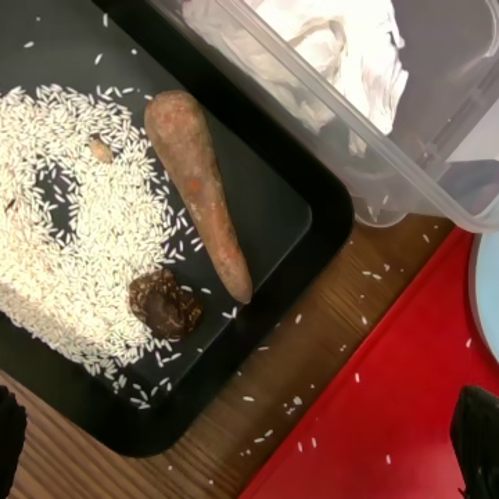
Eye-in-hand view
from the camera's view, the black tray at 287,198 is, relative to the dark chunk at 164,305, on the right.
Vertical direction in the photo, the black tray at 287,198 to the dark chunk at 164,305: down.
